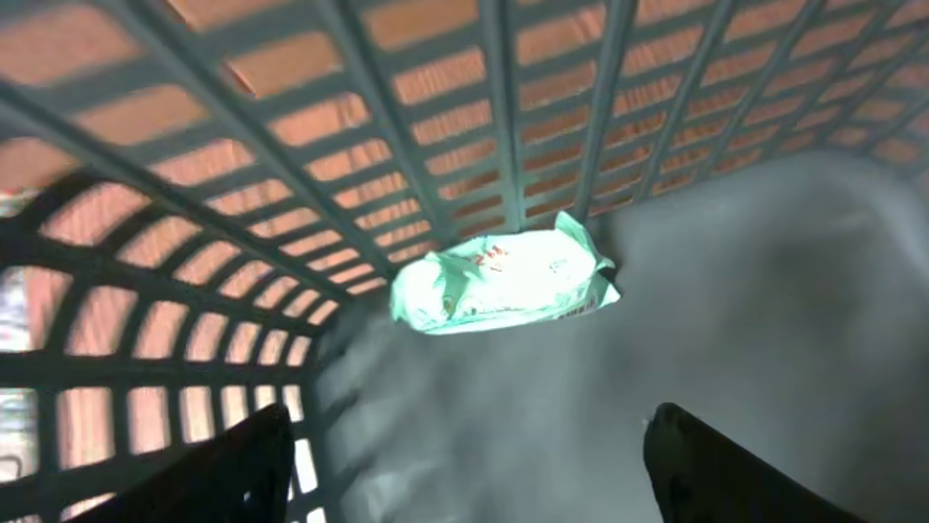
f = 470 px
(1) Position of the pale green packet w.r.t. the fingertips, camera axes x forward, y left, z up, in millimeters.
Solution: (144, -20, 26)
